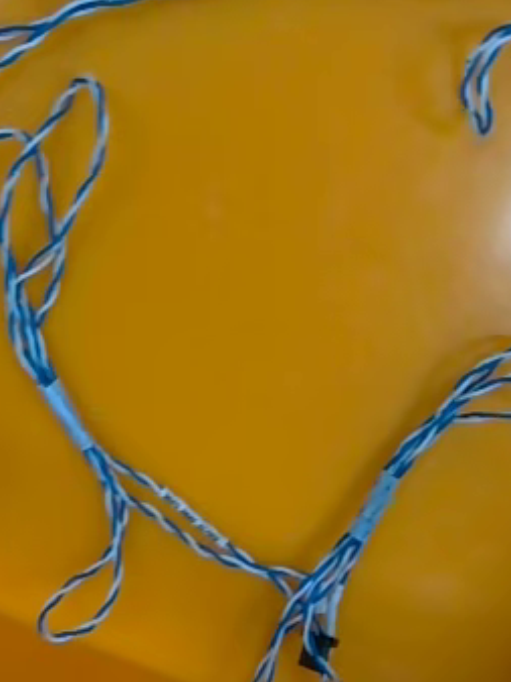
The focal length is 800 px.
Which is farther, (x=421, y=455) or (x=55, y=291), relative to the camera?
(x=421, y=455)

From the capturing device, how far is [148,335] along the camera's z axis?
200 millimetres

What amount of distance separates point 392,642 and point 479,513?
0.148 feet

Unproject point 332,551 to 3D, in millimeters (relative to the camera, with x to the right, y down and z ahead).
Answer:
(20, 57, 216)

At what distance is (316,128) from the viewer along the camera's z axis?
19.3 centimetres

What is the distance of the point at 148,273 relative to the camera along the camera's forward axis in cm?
19.6

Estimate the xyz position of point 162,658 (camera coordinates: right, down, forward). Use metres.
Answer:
(-0.026, 0.091, 0.222)

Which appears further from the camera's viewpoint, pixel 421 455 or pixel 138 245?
pixel 421 455

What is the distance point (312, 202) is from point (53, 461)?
9.3cm

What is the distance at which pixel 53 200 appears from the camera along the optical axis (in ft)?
0.616

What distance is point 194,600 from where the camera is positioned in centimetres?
21.9

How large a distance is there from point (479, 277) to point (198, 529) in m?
0.097

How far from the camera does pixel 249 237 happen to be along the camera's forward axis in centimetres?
19.7

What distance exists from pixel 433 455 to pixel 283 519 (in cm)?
4.3

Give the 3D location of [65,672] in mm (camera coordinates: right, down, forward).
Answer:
(-51, 89, 207)

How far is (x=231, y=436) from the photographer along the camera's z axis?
209 millimetres

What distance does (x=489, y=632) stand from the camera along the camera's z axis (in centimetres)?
23.3

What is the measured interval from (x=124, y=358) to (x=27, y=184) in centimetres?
4.9

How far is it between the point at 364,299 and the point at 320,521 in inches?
2.42

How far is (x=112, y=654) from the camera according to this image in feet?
0.720
